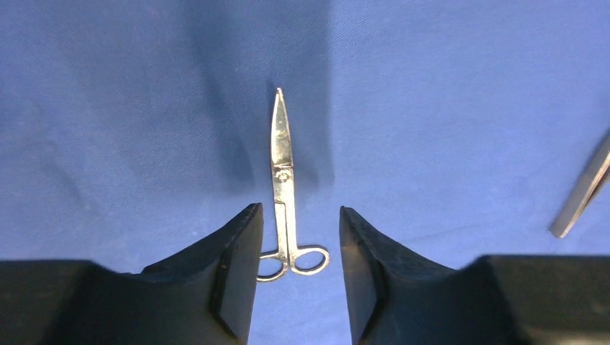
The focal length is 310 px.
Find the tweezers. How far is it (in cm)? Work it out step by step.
Pixel: (590, 185)
Opposite edges: (577, 181), (598, 193)
Size in the image = sqrt((598 - 577)^2 + (193 - 181)^2) = 24 px
Physical size: about 1.6 cm
Distance from the camera = focal length * physical size / size in the image = 310 * 1.6 / 24 = 20.7 cm
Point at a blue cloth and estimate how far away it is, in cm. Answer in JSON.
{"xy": [447, 93], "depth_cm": 14.5}
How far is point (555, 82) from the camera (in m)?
0.153
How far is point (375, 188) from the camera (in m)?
0.174
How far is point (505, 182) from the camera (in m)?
0.194
